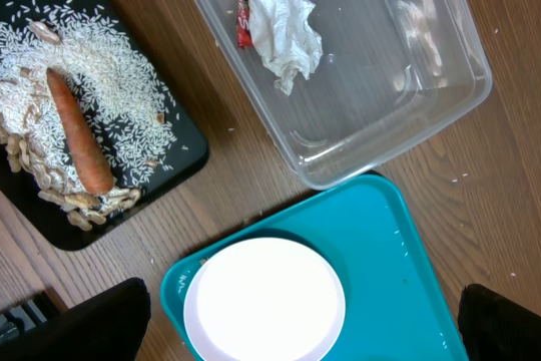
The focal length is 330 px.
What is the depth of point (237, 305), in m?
0.38
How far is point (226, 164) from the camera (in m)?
0.36
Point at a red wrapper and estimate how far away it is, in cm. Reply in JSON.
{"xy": [245, 43], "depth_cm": 32.1}
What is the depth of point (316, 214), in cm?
38.3
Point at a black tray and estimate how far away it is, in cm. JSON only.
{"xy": [45, 215], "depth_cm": 33.2}
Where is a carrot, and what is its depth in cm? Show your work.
Location: (89, 160)
Opposite edges: (53, 70), (103, 193)
Apparent size = sqrt((103 - 53)^2 + (193 - 70)^2) = 133 px
True size: about 12.7 cm
Distance from the camera = focal length * true size / apparent size = 330 * 12.7 / 133 = 31.5 cm
